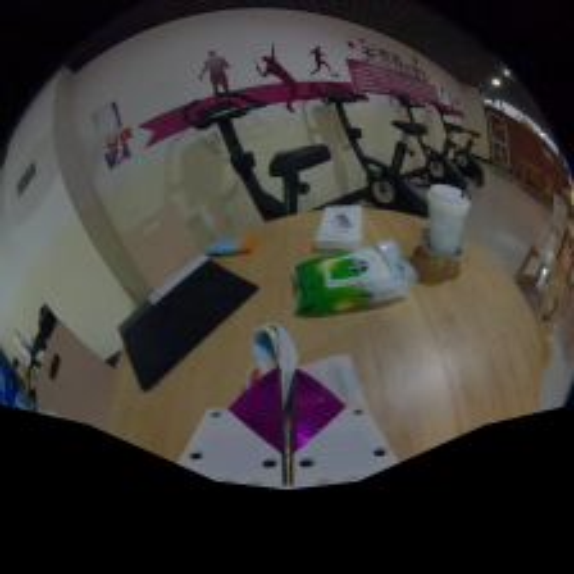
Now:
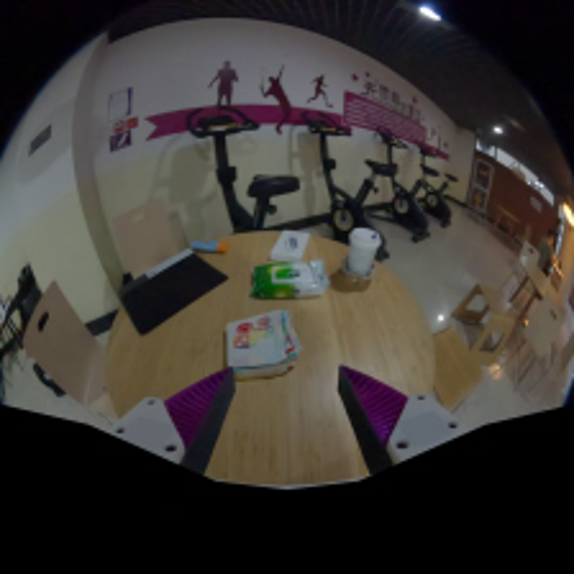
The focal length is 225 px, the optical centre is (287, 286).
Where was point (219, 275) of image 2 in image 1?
[245, 286]
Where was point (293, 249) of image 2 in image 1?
[346, 230]
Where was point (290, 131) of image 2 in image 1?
[303, 107]
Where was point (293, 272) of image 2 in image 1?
[357, 266]
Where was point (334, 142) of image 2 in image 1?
[352, 111]
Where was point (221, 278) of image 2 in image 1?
[249, 289]
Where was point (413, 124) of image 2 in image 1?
[422, 84]
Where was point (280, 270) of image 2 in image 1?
[336, 264]
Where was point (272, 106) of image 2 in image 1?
[275, 84]
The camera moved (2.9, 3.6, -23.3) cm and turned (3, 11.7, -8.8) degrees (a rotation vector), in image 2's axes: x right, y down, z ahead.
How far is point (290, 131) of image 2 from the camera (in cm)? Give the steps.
In image 1: (303, 107)
Lens distortion: too large to triangulate
Depth by eye ≈ 193.9 cm
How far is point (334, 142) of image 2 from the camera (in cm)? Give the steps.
In image 1: (352, 111)
Lens distortion: too large to triangulate
Depth by eye ≈ 227.3 cm
